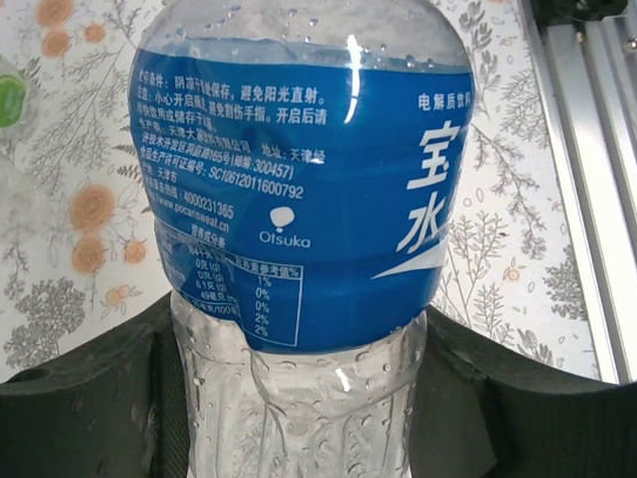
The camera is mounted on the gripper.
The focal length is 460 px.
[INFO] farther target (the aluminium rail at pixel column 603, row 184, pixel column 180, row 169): the aluminium rail at pixel column 603, row 184
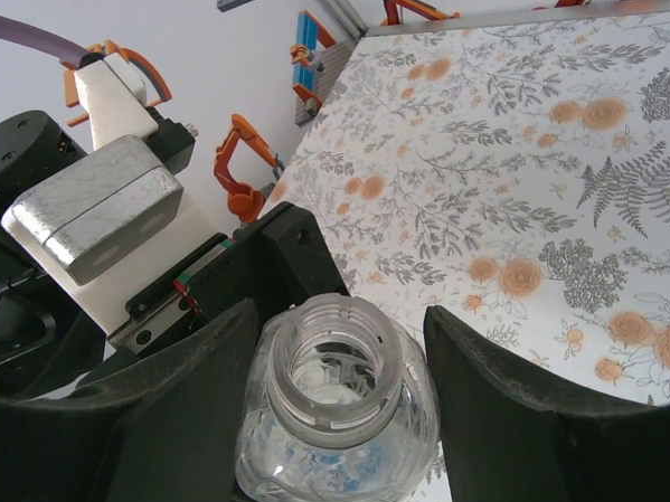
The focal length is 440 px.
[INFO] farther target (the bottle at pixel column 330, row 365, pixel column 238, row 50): pixel column 238, row 50
